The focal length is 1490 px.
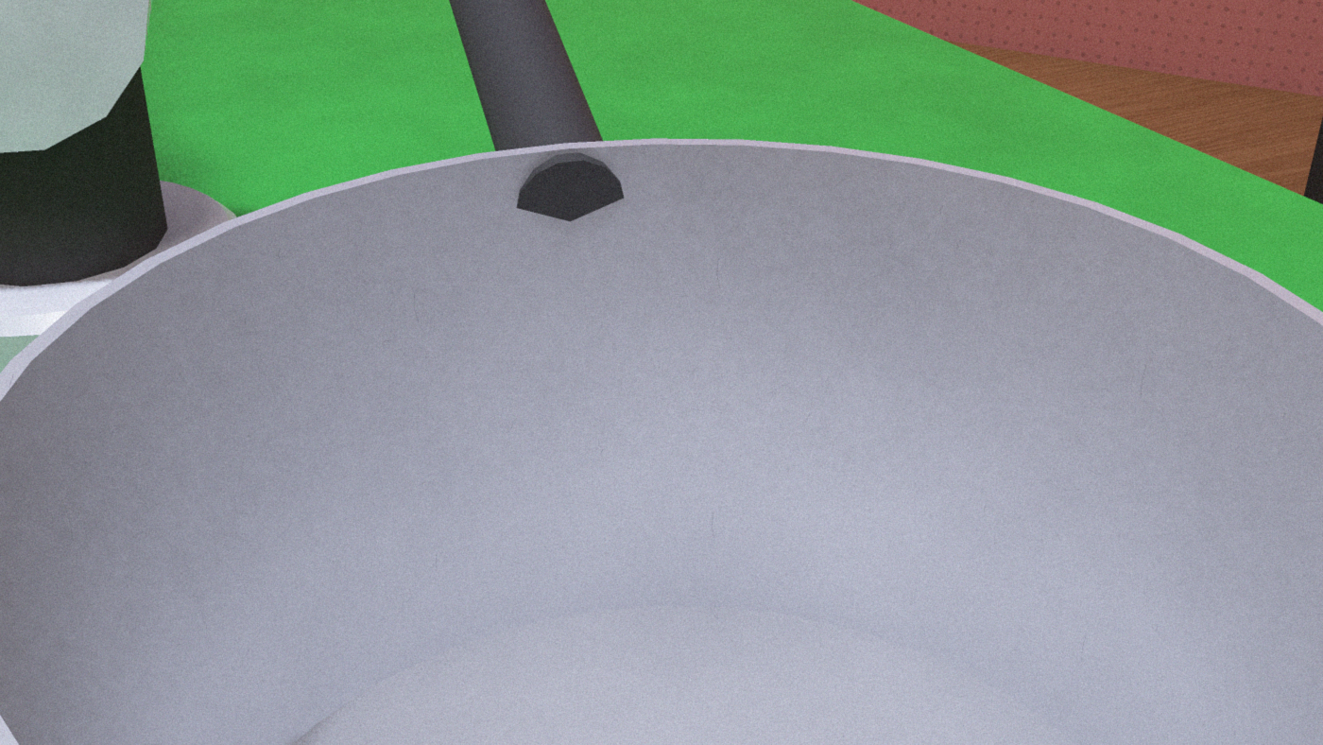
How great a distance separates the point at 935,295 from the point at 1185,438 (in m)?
0.056

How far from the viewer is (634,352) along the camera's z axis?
0.311m

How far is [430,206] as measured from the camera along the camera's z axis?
0.281 m

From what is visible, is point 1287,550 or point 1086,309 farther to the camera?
point 1086,309

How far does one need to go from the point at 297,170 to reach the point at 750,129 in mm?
185

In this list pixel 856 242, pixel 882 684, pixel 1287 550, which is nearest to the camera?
pixel 1287 550

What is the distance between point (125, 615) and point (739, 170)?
0.138m

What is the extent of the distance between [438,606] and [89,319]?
118 millimetres

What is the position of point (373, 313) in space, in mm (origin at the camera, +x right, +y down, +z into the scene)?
(-55, -11, 283)

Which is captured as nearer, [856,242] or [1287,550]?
[1287,550]

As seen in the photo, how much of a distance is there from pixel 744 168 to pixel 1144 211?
0.306 meters

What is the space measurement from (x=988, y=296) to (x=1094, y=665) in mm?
76

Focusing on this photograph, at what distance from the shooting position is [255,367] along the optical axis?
0.877ft

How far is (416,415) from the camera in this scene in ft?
0.981

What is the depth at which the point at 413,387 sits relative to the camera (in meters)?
0.296

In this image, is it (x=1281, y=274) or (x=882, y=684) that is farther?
(x=1281, y=274)

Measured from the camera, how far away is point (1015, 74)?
0.687 meters

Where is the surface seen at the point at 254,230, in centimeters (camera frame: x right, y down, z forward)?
(-7.0, -2.5, 25.8)

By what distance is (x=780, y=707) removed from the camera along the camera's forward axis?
314mm

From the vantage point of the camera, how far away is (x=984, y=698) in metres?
0.317

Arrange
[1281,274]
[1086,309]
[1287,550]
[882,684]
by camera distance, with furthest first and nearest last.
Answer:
[1281,274], [882,684], [1086,309], [1287,550]

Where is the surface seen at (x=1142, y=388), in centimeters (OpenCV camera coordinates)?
(8.6, 0.3, 26.7)

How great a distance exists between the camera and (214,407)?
0.855 ft
